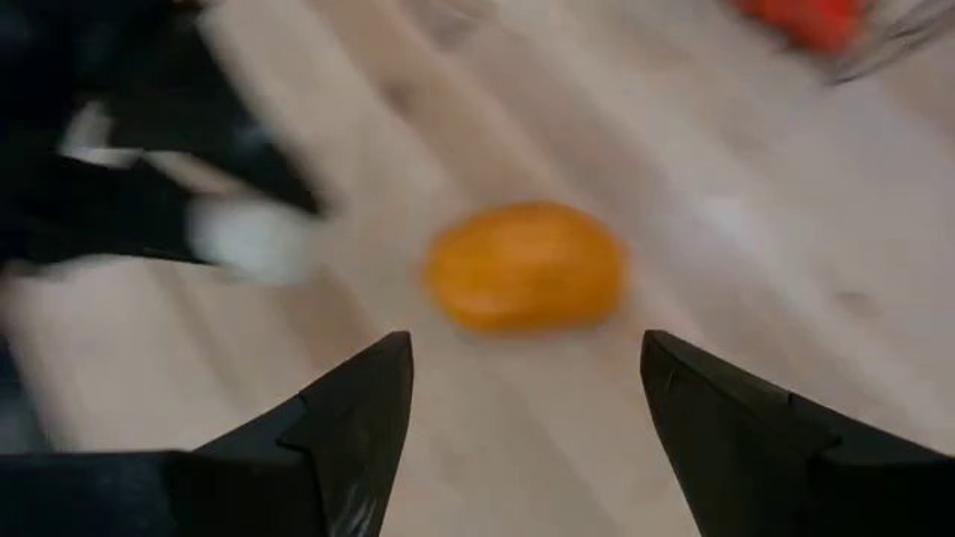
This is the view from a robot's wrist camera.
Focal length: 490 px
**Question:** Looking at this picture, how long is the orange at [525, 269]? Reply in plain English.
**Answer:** I'd guess 8.3 centimetres.

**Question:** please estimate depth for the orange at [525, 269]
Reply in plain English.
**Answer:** The camera is 18.8 centimetres from the orange at [525, 269].

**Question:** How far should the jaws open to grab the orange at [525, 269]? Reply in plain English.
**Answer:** Probably around 5.4 centimetres.

